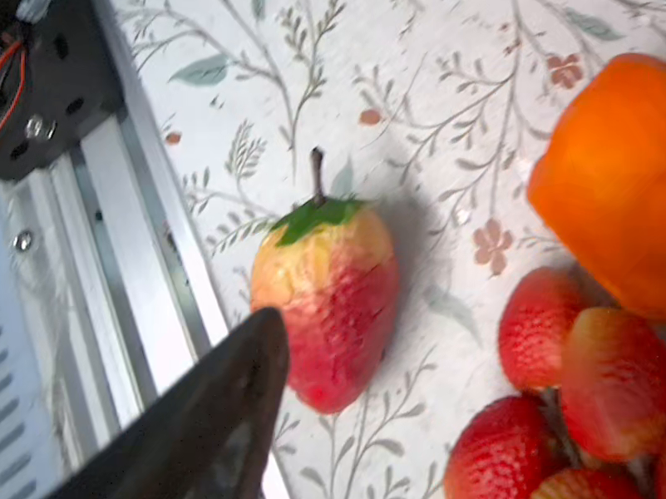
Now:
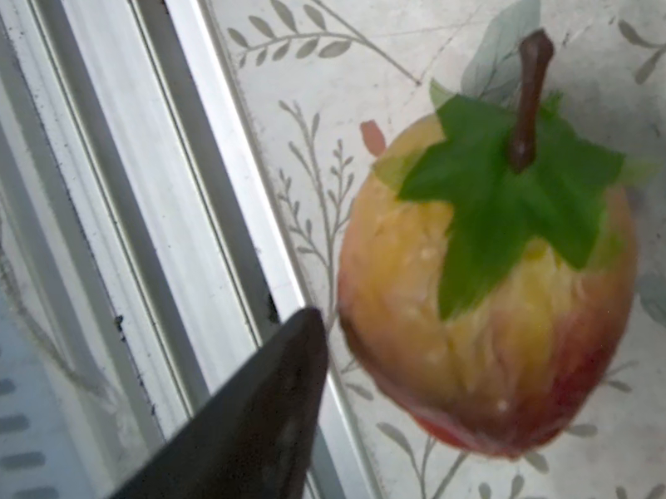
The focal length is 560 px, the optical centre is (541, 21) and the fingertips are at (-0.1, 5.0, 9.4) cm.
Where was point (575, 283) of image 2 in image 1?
[339, 237]
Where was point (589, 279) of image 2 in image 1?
[347, 235]
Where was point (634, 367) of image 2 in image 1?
[436, 349]
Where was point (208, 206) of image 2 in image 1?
[188, 341]
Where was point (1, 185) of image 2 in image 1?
[68, 393]
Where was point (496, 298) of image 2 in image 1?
[303, 248]
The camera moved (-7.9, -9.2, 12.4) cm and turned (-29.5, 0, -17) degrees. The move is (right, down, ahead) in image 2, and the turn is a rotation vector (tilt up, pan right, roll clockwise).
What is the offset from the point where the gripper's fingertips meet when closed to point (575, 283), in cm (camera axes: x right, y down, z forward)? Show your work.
Same point in image 1: (339, 237)
Lens distortion: small
Corrected for the turn = (339, 237) rotated by (29.5, 0, 17) degrees = (335, -124)
Disparity in y = -124 − 283 = -407 px
Pixels from centre = -124 − 21 = -145 px
Depth = (focal length × move down − pixels from centre × move ahead) ÷ disparity = (560 × (-9.2) − (-145) × 12.4) ÷ (-407) = (-5152 − (-1798)) ÷ (-407) = -3354 ÷ (-407) = 8.2 cm
Right of the camera ≈ 0.5 cm
Down from the camera ≈ 3.6 cm
Offset = (right, down, depth) − fingertips = (0.5, 3.6, 8.2) − (-0.1, 5.0, 9.4) = (0.6, -1.4, -1.2) cm
Would the fingertips close on that exact spot? no
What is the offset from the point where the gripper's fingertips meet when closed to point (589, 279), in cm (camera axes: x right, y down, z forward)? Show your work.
Same point in image 1: (347, 235)
Lens distortion: small
Corrected for the turn = (347, 235) rotated by (29.5, 0, 17) degrees = (343, -123)
Disparity in y = -123 − 279 = -402 px
Pixels from centre = -123 − 21 = -144 px
Depth = (focal length × move down − pixels from centre × move ahead) ÷ disparity = (560 × (-9.2) − (-144) × 12.4) ÷ (-402) = (-5152 − (-1785.6)) ÷ (-402) = -3366.4 ÷ (-402) = 8.4 cm
Right of the camera ≈ 0.7 cm
Down from the camera ≈ 3.6 cm
Offset = (right, down, depth) − fingertips = (0.7, 3.6, 8.4) − (-0.1, 5.0, 9.4) = (0.8, -1.4, -1.0) cm
Would the fingertips close on that exact spot? maybe
